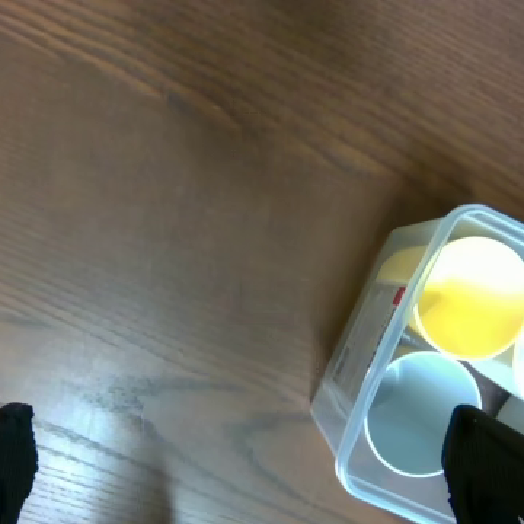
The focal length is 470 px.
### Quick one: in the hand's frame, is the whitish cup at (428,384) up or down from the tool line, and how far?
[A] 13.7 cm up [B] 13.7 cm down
[B]

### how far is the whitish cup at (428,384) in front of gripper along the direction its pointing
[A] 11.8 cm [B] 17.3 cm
[B]

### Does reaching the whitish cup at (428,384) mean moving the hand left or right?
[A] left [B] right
[B]

